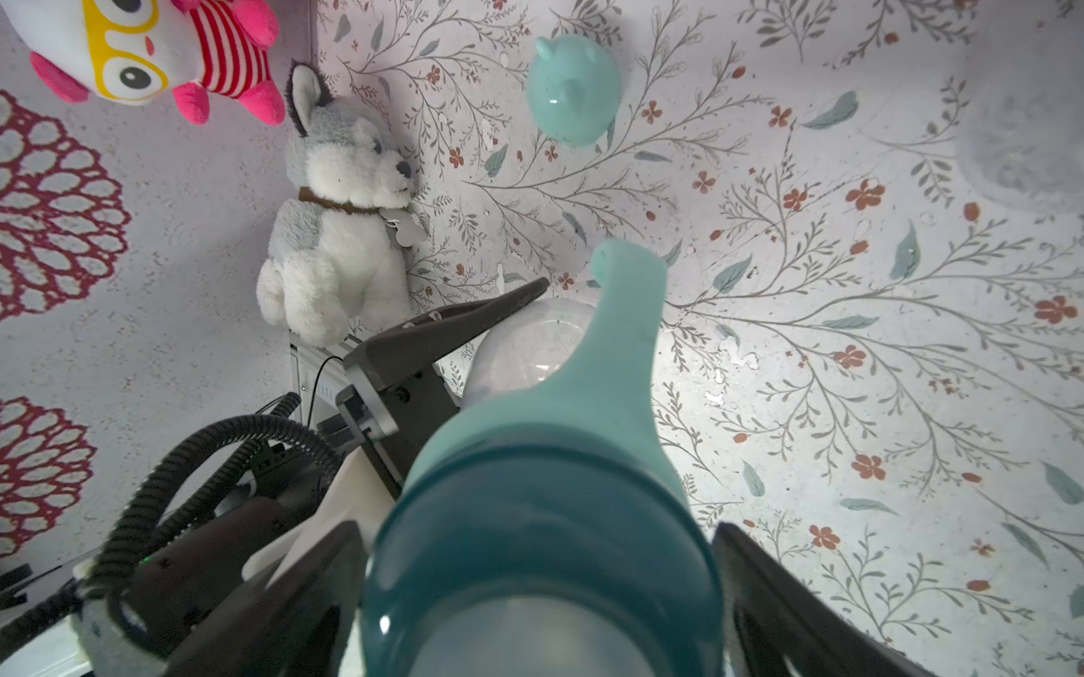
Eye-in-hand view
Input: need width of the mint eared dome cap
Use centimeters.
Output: 7.0 centimeters
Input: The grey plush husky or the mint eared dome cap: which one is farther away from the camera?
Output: the grey plush husky
